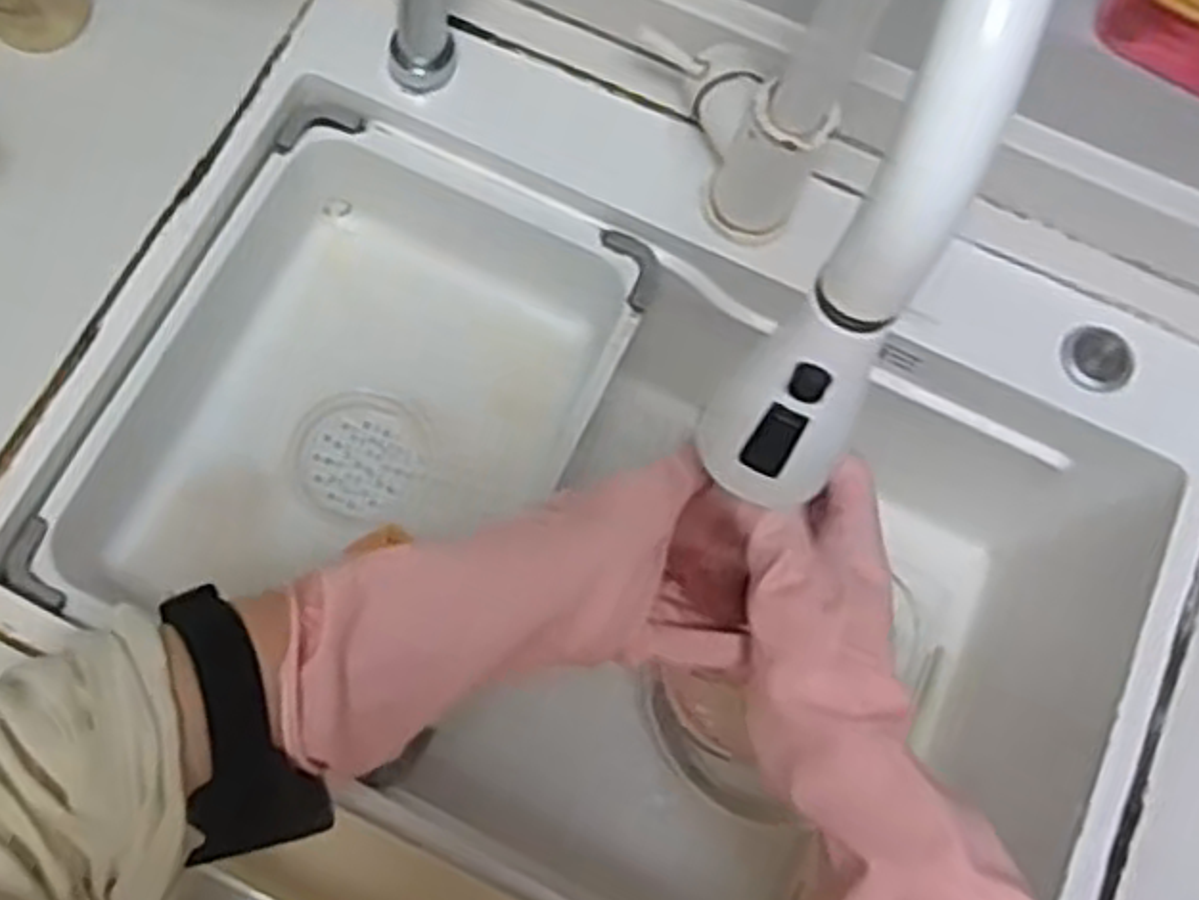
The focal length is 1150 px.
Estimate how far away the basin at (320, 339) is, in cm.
72.4
